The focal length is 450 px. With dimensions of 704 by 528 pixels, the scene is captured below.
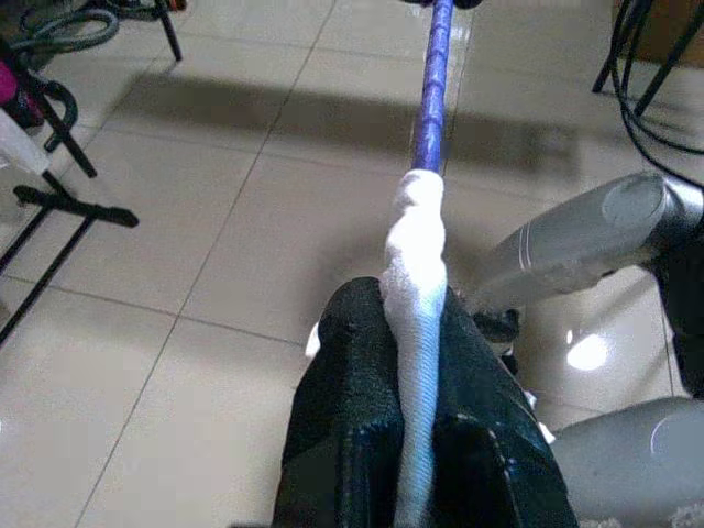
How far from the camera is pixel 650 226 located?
1.374 ft

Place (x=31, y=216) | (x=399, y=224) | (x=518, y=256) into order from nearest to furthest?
(x=399, y=224) → (x=518, y=256) → (x=31, y=216)

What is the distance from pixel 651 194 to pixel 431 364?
1.502 ft

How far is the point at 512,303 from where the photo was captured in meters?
0.626

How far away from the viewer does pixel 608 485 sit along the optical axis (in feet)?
1.186

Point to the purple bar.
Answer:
[432, 88]

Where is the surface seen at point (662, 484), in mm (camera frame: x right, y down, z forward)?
(230, 168, 335)

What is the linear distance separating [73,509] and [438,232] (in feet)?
3.428

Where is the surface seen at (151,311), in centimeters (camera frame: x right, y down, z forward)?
(-48.1, 11.6, 103.6)

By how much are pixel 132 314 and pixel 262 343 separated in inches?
12.46

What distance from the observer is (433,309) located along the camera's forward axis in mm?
68

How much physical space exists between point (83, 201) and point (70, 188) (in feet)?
0.223

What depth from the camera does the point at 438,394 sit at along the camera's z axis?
6.2 centimetres

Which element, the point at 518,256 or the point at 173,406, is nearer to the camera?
the point at 518,256

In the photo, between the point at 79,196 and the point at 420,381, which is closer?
the point at 420,381

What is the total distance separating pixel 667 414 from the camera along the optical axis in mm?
356

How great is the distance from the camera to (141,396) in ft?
3.072

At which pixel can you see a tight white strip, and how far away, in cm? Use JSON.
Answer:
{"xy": [415, 286], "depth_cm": 7.0}

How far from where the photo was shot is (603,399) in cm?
95.1
